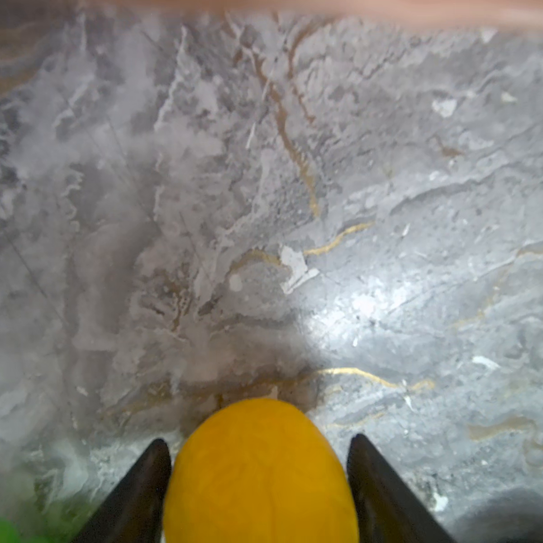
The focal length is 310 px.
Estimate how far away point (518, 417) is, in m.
0.13
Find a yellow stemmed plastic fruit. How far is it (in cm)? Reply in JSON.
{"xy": [259, 485], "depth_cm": 7.3}
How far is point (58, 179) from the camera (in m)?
0.08
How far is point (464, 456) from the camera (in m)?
0.13
